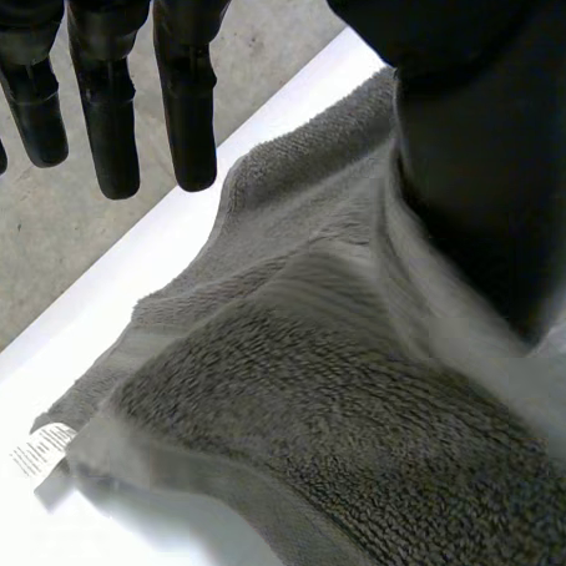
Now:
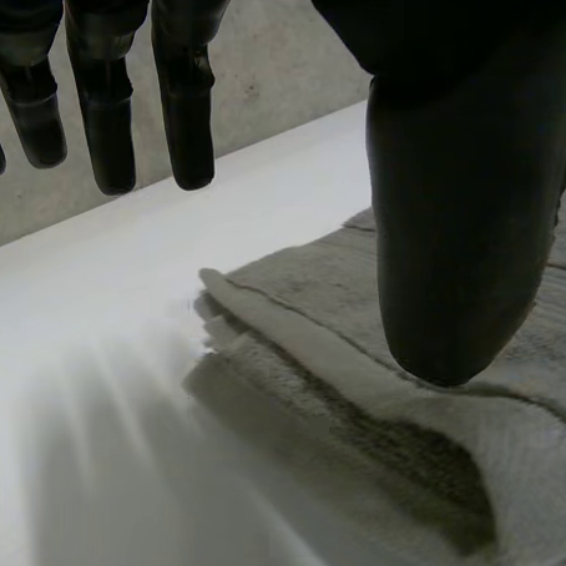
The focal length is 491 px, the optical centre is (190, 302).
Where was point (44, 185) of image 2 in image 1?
[95, 208]
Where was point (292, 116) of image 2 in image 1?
[302, 52]
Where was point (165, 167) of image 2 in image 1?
hidden
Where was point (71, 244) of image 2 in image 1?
[146, 250]
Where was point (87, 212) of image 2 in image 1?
[143, 219]
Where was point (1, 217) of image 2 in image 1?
[67, 254]
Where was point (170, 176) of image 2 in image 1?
hidden
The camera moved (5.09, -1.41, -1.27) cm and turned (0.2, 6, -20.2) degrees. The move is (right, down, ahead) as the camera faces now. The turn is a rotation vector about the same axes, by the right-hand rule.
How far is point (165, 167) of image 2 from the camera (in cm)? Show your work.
Same point in image 1: hidden, so can't triangulate
Depth ≈ 71.1 cm
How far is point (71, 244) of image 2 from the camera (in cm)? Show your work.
Same point in image 1: (146, 250)
Lens distortion: small
With the camera's turn undone = (146, 250) rotated by (-0.2, -6, 20.2) degrees = (115, 230)
Disparity in x = 115 - 71 = 44 px
Pixels from centre = 115 - 190 = -75 px
Depth = (focal length · move right - pixels from centre · move ahead) / disparity = (491 · 5.09 - (-75) · (-1.27)) / 44 = (2499.19 - 95.25) / 44 = 2403.94 / 44 = 54.6 cm
